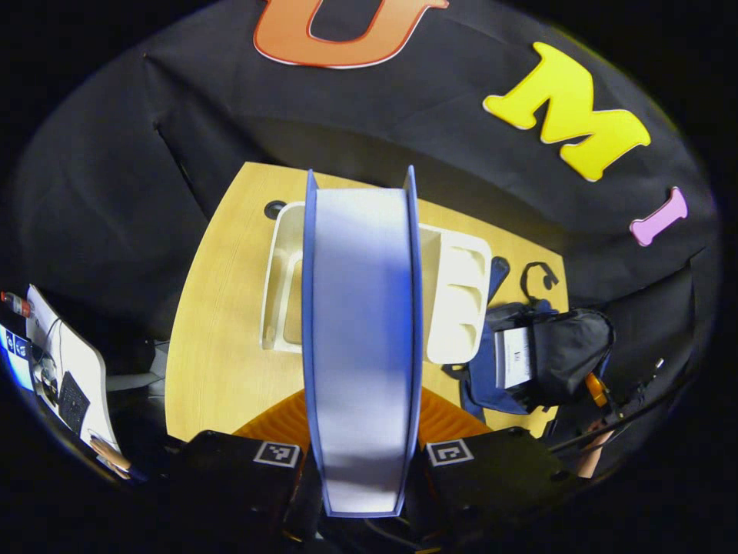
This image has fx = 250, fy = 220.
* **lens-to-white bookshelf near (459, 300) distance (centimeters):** 38.4
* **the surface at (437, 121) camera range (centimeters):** 35.0
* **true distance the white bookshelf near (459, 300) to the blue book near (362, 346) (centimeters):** 33.2
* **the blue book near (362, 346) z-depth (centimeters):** 9.0
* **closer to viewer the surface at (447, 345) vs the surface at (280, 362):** surface at (447, 345)
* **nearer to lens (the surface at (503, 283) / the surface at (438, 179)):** surface at (438, 179)
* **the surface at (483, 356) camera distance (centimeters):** 53.3
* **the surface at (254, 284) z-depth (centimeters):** 46.5
